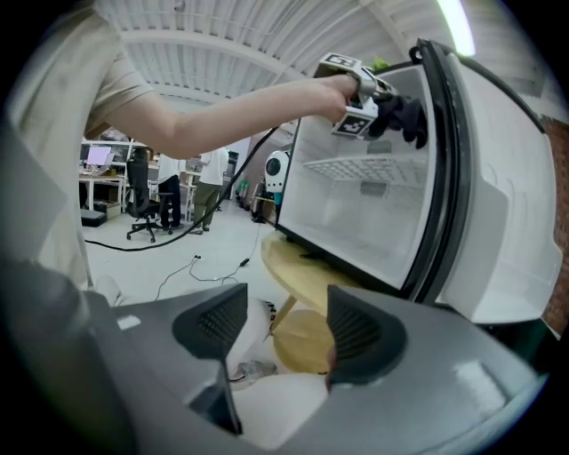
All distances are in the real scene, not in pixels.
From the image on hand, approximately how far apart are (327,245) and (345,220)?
0.232m

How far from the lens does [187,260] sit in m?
1.303

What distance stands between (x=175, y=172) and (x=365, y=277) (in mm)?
2460

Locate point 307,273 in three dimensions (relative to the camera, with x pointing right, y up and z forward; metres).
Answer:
(0.046, -0.106, 0.265)

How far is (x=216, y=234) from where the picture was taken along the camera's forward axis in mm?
2286

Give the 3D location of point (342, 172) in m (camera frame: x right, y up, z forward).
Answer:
(0.198, 0.170, 0.425)

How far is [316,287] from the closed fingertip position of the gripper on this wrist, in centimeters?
14.5

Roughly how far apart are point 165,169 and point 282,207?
2.209m

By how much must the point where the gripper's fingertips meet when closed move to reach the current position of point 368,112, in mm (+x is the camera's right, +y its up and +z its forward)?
(135, 222, 45)

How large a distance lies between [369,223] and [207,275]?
143.6cm

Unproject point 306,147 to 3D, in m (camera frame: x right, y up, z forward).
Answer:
(0.074, 0.261, 0.433)

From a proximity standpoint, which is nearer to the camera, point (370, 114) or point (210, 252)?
point (370, 114)

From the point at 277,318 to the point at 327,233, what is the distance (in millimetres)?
391

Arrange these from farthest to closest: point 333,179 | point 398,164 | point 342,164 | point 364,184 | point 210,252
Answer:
point 210,252
point 333,179
point 364,184
point 342,164
point 398,164

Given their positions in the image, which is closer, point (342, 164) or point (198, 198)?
point (342, 164)

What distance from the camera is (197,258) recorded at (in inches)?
55.62

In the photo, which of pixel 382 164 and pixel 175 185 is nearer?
pixel 382 164

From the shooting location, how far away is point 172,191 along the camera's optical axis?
66.34 inches

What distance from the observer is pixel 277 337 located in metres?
0.489

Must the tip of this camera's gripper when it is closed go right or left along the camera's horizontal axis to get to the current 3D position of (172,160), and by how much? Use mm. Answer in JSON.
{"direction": "left", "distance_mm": 1705}

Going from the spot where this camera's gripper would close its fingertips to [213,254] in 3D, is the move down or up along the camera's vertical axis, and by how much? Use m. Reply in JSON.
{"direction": "down", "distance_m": 0.374}

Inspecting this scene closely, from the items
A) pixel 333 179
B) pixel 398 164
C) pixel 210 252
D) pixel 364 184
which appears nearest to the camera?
pixel 398 164

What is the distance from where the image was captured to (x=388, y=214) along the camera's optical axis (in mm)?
353

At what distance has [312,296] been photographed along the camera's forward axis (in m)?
0.196

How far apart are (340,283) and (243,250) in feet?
6.204

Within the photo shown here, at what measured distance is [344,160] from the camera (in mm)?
312

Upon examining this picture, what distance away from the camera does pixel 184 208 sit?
7.795 ft
